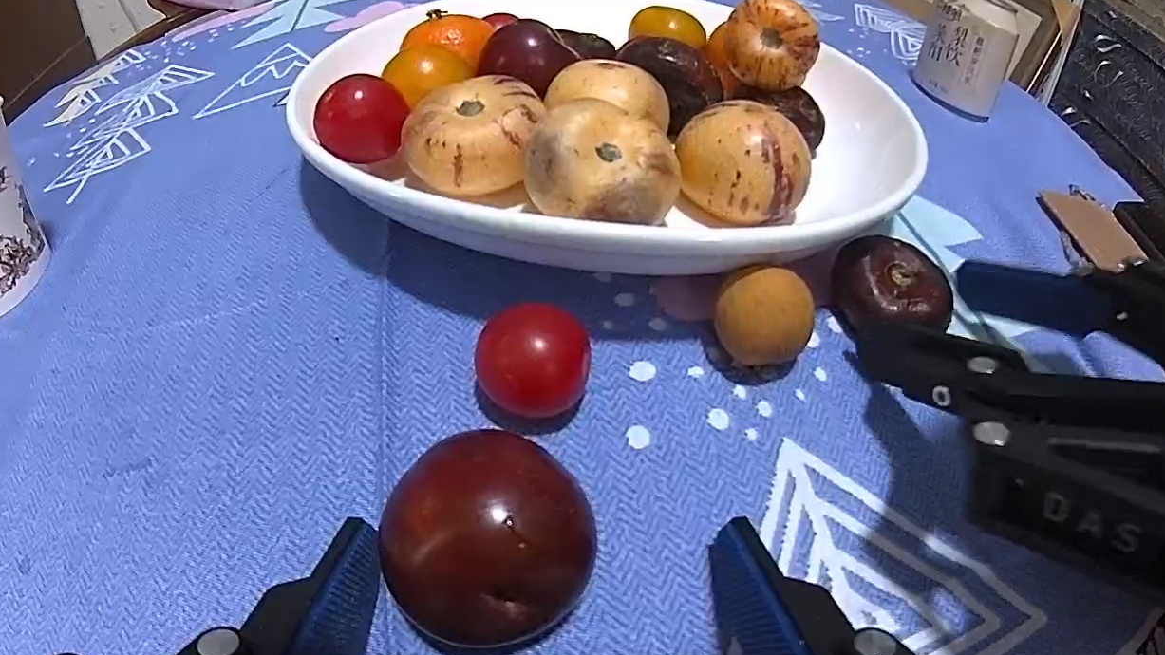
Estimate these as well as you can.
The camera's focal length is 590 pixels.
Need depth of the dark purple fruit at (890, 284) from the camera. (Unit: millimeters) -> 150 mm
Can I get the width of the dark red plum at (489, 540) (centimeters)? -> 4 cm
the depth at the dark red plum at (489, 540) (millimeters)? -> 93 mm
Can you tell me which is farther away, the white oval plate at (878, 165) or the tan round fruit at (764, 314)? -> The white oval plate
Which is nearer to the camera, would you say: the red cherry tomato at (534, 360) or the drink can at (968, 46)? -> The red cherry tomato
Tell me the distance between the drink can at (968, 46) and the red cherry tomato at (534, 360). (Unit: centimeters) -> 37 cm
